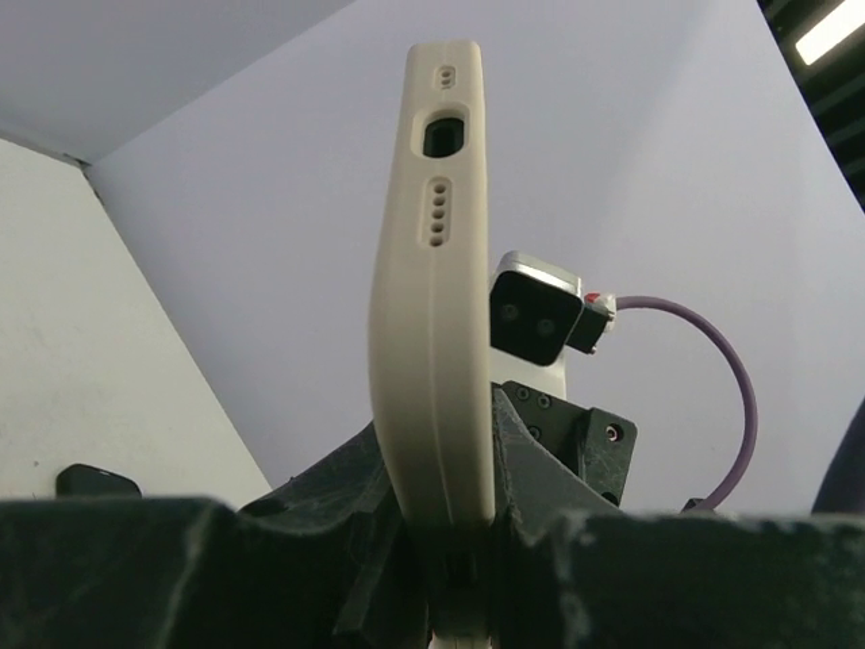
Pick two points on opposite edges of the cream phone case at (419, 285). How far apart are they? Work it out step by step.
Physical size ≈ 1.3 cm
Edges: (374, 286), (487, 284)
Size in pixels = √((487 − 374)² + (286 − 284)²) = 113 px
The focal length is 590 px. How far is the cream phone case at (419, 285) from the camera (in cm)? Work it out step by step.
Depth = focal length × physical size / size in pixels = 590 × 1.3 / 113 = 6.8 cm
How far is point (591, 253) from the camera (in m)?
0.827
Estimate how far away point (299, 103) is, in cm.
81.1
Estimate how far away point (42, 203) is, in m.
0.640
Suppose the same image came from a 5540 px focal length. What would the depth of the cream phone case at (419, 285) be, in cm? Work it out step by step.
Depth = focal length × physical size / size in pixels = 5540 × 1.3 / 113 = 63.7 cm
